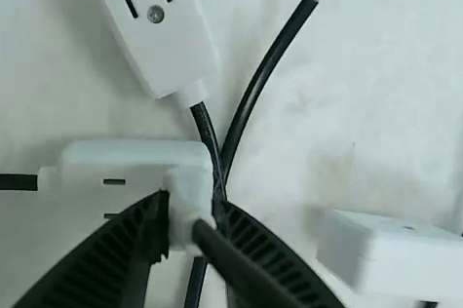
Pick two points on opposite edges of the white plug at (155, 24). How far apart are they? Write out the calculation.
Actual size ≈ 3.2 cm
Opposite edges: (119, 42), (197, 4)
Size in pixels = sqrt((197 - 119)^2 + (42 - 4)^2) = 87 px
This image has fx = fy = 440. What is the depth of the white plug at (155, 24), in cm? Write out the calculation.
Depth = focal length * actual size / size in pixels = 440 * 3.2 / 87 = 16.2 cm
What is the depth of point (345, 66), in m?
0.20
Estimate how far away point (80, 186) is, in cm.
16.7
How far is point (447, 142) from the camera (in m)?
0.20
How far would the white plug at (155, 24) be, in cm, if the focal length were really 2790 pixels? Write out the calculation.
Depth = focal length * actual size / size in pixels = 2790 * 3.2 / 87 = 102.6 cm
